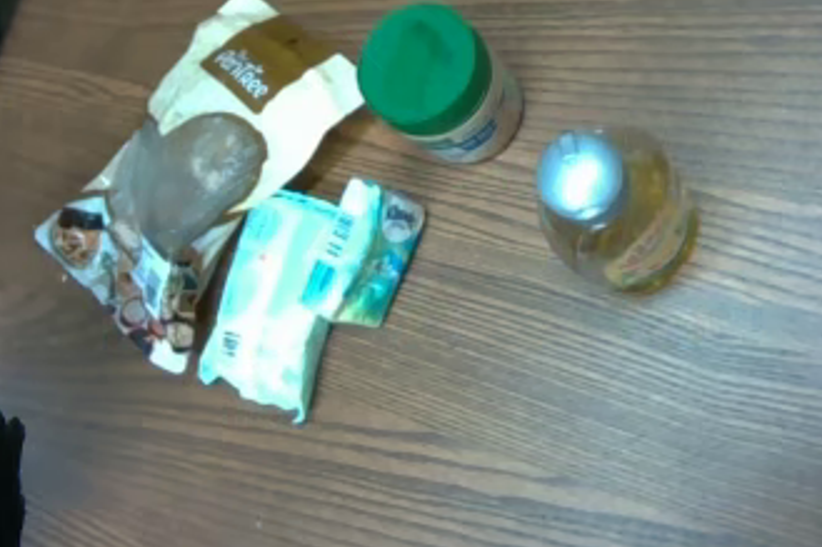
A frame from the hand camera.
How much space is there between your fingertips and the snack pouch seen at (253, 93) (centimetres)?
43.0
how far do the fingers have to go forward to get to the bottle seen at (443, 93)
Give it in centimetres.
30.3
Exercise: find the lateral displacement from the fingertips to the bottle seen at (443, 93). Give it in centimetres. Positive means right.
-0.8
